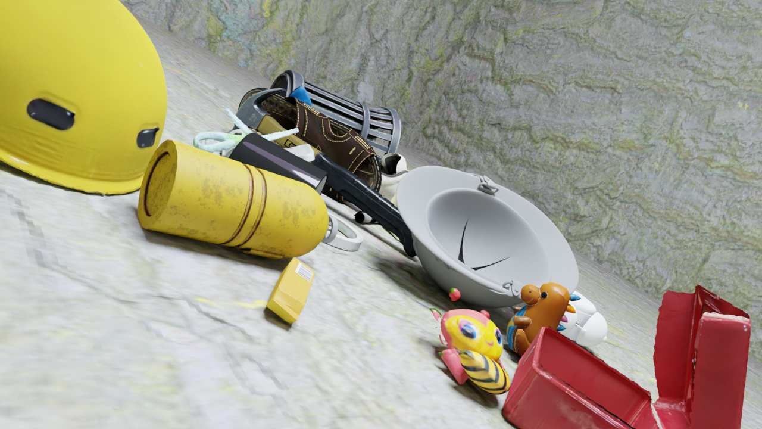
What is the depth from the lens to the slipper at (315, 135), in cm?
84.8
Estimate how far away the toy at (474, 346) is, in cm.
46.7
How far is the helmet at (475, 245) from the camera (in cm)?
69.0
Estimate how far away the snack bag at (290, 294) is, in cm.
42.0
